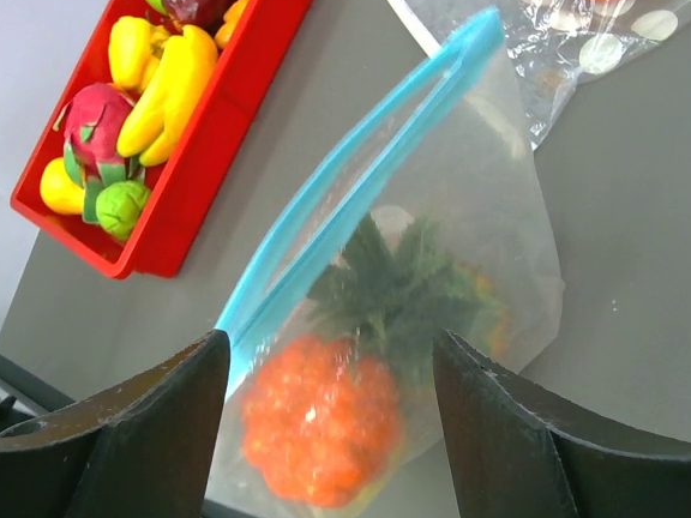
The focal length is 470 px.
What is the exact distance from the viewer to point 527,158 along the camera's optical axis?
36.7cm

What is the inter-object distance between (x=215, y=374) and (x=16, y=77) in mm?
794

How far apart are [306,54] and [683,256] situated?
1.353 feet

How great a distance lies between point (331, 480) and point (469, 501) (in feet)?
0.378

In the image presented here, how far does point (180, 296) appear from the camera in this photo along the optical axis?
51.5 centimetres

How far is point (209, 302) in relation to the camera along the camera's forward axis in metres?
0.492

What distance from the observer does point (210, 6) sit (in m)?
0.563

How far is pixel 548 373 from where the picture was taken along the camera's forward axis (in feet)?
1.047

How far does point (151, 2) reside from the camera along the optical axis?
0.620 meters

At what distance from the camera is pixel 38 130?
735mm

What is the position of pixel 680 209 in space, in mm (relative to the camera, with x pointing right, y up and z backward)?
(221, 33, -310)

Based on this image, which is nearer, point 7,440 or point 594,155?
point 7,440

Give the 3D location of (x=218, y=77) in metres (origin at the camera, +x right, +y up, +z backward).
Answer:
(-0.125, 0.179, -0.465)

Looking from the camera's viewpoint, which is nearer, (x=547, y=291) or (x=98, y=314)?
(x=547, y=291)

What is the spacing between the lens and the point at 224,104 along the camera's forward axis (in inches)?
19.32

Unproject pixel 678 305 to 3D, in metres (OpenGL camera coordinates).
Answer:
(0.211, -0.029, -0.295)

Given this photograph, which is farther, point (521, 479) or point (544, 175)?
point (544, 175)

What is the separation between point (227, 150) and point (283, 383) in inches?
14.26

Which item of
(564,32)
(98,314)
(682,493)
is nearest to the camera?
(682,493)

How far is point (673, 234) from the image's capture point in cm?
30.7

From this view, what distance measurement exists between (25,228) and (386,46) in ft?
2.071

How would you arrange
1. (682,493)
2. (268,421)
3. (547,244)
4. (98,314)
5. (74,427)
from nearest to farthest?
(682,493), (74,427), (268,421), (547,244), (98,314)

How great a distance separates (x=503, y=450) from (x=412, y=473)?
0.943 feet
